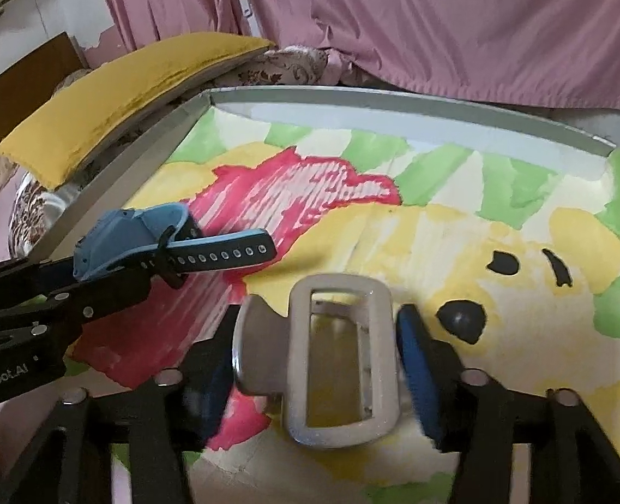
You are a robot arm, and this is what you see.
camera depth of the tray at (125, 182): 23.1 cm.
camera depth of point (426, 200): 18.3 cm.
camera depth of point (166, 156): 26.0 cm.
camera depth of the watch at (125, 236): 15.9 cm.
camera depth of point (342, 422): 11.1 cm.
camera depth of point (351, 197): 19.5 cm.
